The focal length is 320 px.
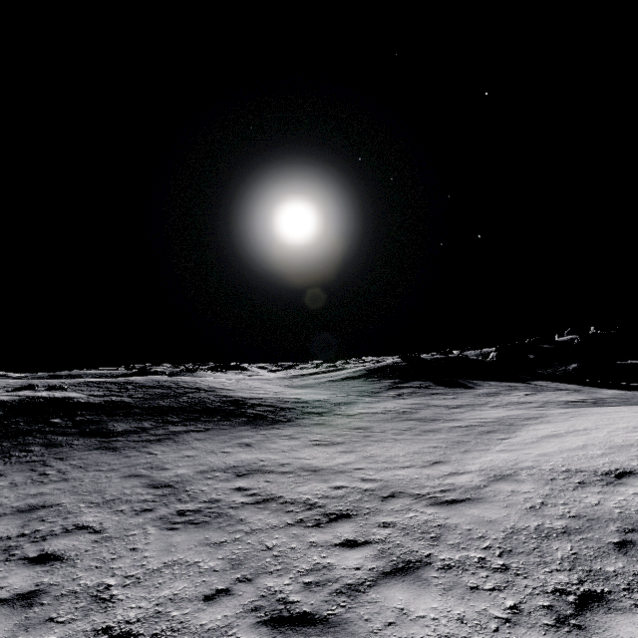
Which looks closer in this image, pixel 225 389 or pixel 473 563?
pixel 473 563

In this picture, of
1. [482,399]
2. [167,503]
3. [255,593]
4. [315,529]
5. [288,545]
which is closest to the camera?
[255,593]

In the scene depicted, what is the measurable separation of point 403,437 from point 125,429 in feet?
44.1

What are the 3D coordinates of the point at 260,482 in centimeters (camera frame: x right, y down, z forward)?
(-166, 467, 909)

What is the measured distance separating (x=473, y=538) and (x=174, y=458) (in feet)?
33.6

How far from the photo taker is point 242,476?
9.68 metres

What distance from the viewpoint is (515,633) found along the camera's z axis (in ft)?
11.3

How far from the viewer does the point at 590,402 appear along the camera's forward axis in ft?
54.1

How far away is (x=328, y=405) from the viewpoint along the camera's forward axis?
68.1ft

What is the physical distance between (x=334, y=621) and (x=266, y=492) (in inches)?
188

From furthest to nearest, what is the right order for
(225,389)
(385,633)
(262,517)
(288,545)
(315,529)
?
(225,389) > (262,517) > (315,529) > (288,545) > (385,633)

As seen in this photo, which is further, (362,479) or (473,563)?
(362,479)

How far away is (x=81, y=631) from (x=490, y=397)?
22.1 metres

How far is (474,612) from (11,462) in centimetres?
1590

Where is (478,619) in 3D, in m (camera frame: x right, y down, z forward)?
(1.85, 3.47, 3.68)

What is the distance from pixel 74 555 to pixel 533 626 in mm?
7522

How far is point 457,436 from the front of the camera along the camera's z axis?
476 inches

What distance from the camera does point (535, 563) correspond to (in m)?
4.51

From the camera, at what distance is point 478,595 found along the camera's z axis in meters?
4.06

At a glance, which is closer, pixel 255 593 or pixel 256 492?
pixel 255 593

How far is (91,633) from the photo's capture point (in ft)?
13.6

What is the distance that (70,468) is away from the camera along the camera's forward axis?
36.7 feet

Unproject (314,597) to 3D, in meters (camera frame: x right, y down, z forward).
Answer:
(-0.06, 3.86, 4.42)
